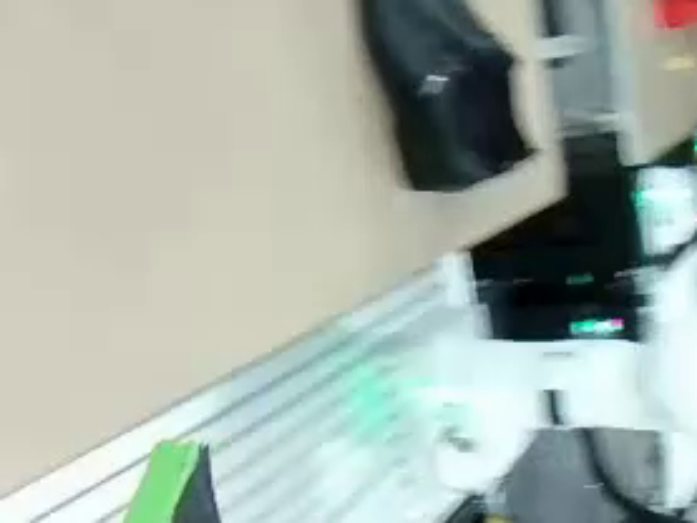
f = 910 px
the point at (630, 418) or the point at (59, 99) nearer to camera
Answer: The point at (59, 99)
Estimate how far from the lens the point at (663, 134) is. Report lengths in cm. Roughly is fine.
Answer: Approx. 218 centimetres
Which one is more distant from the lens: the point at (486, 353) or the point at (627, 448)?
Answer: The point at (627, 448)
Depth-wise, the point at (451, 370) or the point at (298, 119): which comes first?
Answer: The point at (298, 119)
How far apart are the point at (486, 353) and the point at (630, 418) in real space, point to point? Report lengths in cm. Roughly is fine.
Answer: Approx. 20 centimetres
